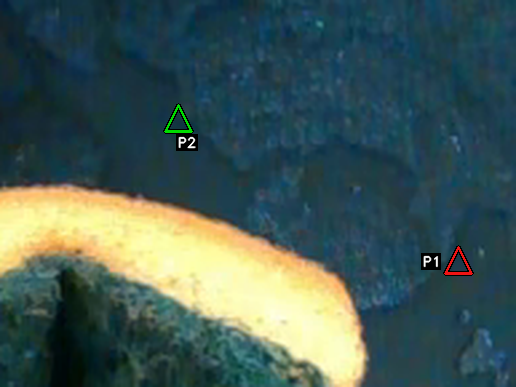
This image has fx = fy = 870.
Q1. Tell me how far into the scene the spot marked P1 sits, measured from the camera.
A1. 10.7 in.

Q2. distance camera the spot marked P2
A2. 9.2 in.

